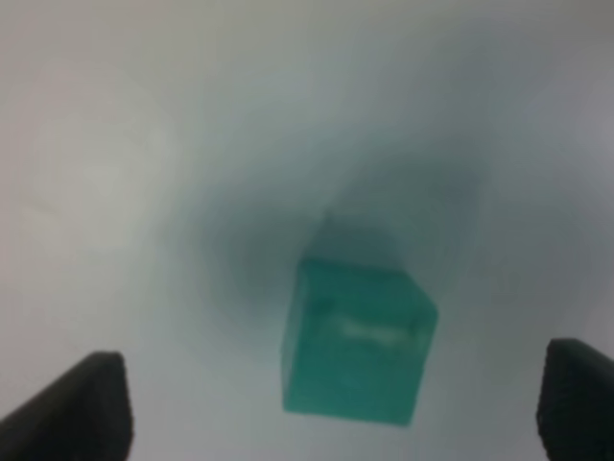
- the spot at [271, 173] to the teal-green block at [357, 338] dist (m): 0.061
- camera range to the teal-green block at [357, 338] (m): 0.169
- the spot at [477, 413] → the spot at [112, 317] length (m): 0.133
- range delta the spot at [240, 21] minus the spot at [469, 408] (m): -0.030
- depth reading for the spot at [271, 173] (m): 0.192
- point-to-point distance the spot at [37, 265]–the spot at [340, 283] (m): 0.097
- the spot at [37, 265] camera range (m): 0.188
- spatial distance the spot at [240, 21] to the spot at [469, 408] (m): 0.155
